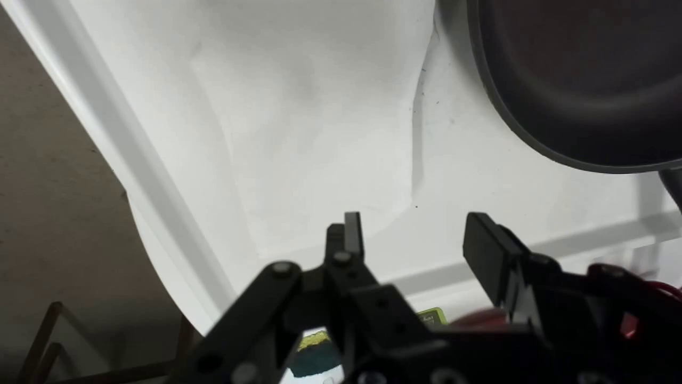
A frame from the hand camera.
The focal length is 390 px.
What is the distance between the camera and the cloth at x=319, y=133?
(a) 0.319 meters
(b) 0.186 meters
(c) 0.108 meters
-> (a)
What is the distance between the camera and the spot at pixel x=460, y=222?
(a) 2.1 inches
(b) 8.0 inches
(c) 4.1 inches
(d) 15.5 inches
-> (d)
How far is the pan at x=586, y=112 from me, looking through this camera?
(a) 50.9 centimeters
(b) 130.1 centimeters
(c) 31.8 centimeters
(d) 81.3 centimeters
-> (c)
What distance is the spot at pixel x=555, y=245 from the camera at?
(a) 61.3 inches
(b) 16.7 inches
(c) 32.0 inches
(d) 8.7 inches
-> (b)
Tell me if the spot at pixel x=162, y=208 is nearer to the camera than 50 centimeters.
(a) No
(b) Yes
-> (b)
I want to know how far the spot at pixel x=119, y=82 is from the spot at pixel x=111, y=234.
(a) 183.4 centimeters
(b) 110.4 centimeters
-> (b)
